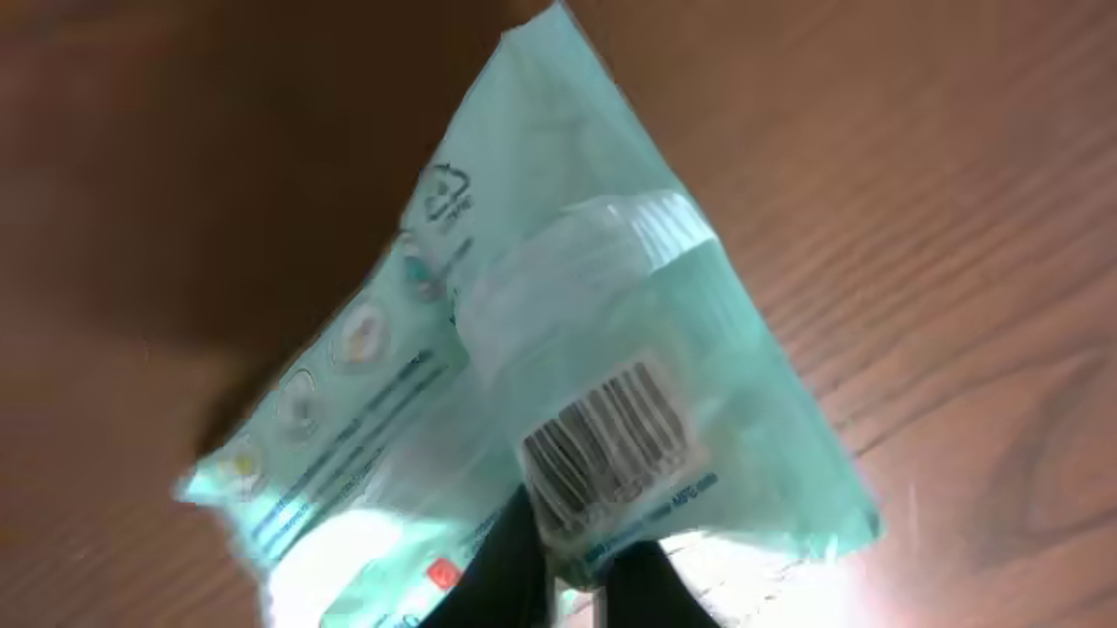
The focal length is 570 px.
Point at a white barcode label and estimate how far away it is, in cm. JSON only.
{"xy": [599, 454], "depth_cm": 7.5}
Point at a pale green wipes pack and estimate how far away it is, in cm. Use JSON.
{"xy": [548, 356], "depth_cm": 7.8}
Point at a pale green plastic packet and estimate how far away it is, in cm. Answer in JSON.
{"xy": [669, 435], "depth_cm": 7.5}
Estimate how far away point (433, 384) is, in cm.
10.4
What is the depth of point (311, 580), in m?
0.11
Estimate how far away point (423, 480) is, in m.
0.11
